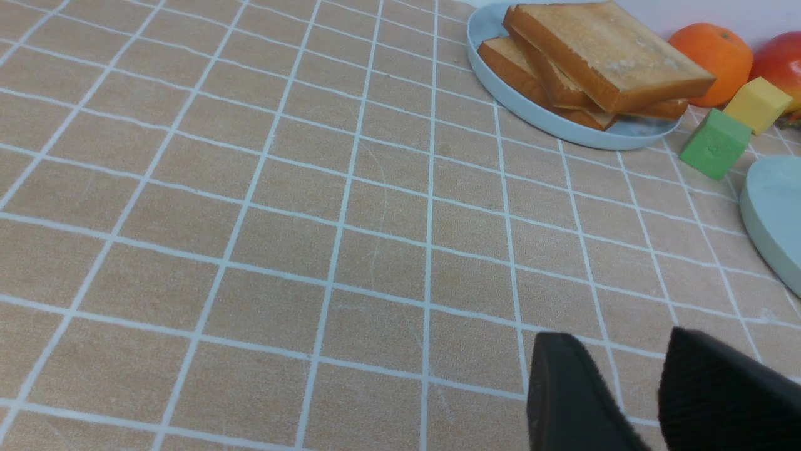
need width of the green cube at <716, 146>
In cm, please. Return JSON. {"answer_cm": 3.6}
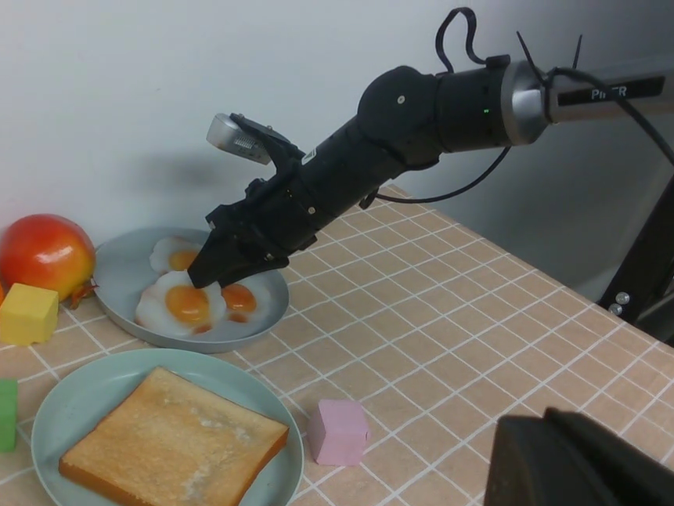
need width of the egg at <180, 310>
In cm, please. Return JSON. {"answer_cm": 5.1}
